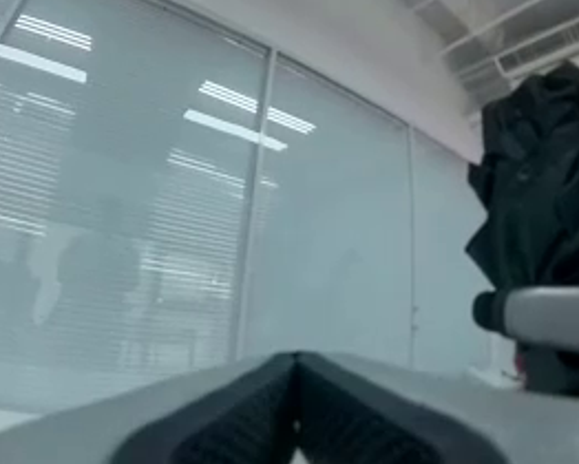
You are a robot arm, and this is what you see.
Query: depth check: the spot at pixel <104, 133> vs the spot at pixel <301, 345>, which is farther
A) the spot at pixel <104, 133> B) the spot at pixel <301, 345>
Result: B)
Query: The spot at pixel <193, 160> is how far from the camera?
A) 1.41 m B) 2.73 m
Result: A)
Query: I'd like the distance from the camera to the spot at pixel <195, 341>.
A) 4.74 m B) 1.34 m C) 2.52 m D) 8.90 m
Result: B)
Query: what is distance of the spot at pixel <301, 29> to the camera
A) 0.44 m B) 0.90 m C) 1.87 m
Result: C)
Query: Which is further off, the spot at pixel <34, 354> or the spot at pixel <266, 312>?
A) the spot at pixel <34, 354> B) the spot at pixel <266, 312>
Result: B)
